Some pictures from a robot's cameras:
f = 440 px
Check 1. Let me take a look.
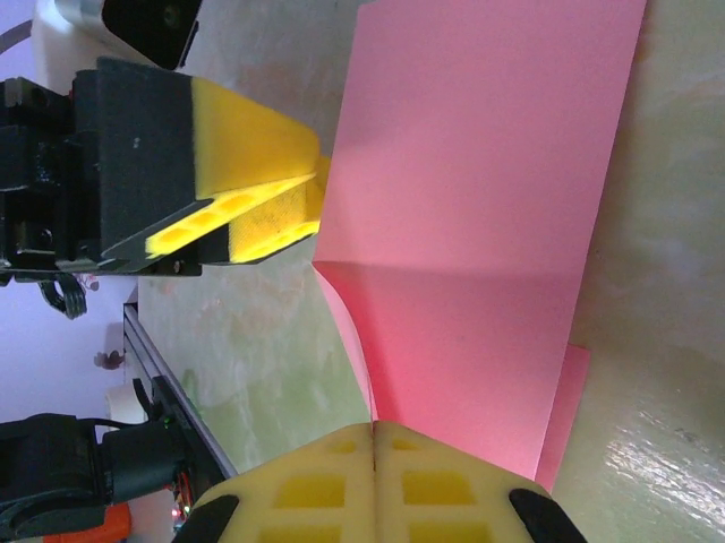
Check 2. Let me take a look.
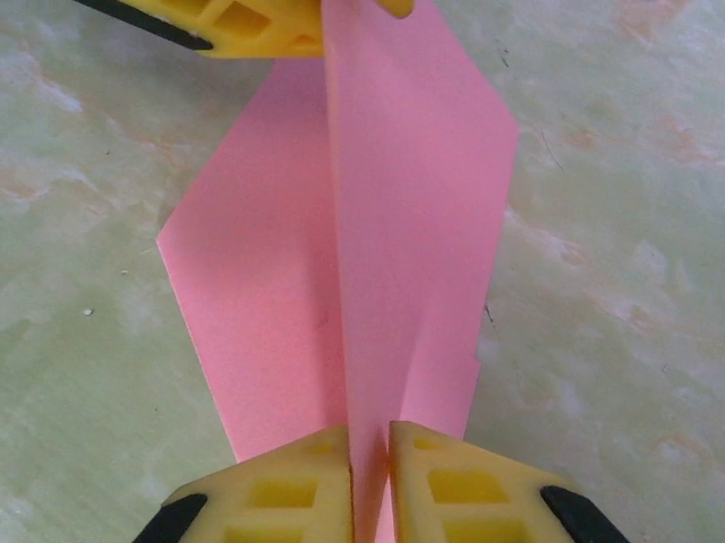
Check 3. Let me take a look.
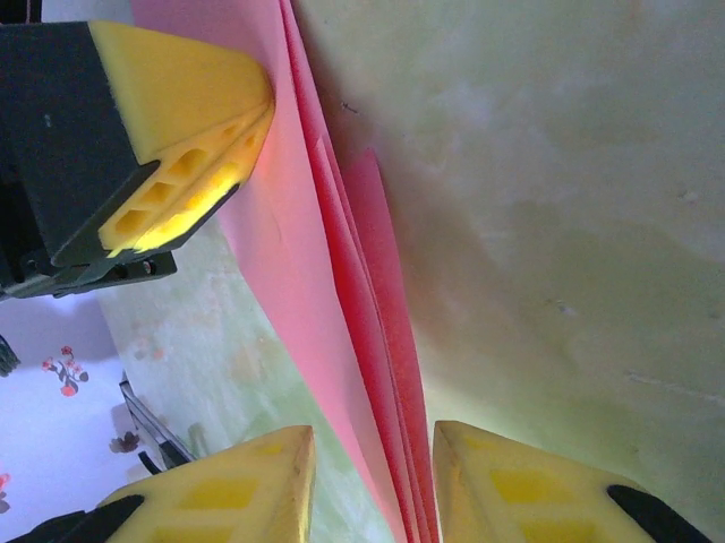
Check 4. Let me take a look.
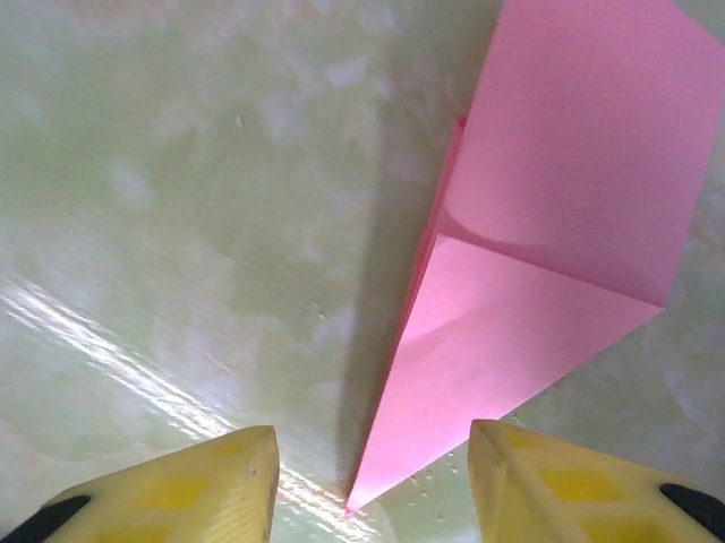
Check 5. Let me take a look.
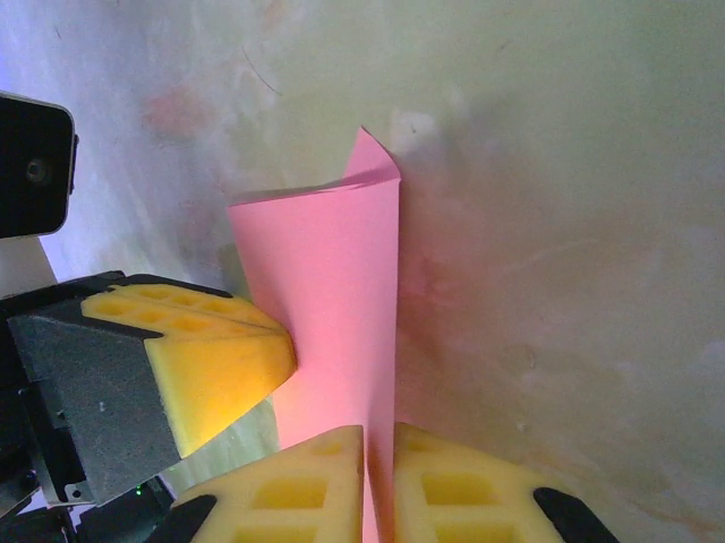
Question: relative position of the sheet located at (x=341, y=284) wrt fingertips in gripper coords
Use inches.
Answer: 0.3 to the left, 0.9 up and 1.2 forward

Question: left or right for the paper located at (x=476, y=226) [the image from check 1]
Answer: right

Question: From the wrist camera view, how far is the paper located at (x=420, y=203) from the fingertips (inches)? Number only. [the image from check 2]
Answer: 3.3

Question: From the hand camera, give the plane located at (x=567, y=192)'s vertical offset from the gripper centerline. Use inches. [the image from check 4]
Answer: 1.3 up

